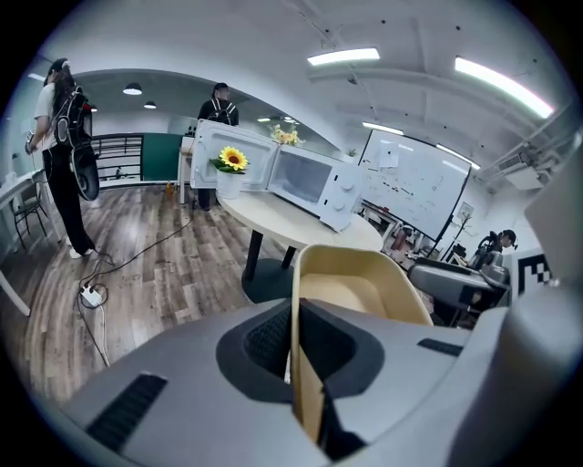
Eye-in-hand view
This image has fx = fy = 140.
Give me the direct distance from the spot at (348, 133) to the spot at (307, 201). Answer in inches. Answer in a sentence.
The distance from the spot at (348, 133) to the spot at (307, 201) is 216.5 in.

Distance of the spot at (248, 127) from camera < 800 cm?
yes

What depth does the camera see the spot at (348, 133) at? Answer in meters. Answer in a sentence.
The distance from the camera to the spot at (348, 133) is 4.269 m.

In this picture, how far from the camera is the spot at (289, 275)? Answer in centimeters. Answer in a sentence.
The spot at (289, 275) lies at roughly 124.8 cm from the camera.

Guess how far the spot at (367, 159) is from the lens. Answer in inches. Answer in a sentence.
The estimated depth of the spot at (367, 159) from the camera is 56.8 in.

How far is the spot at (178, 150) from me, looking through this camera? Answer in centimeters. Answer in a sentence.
The range from the camera to the spot at (178, 150) is 173.0 cm.

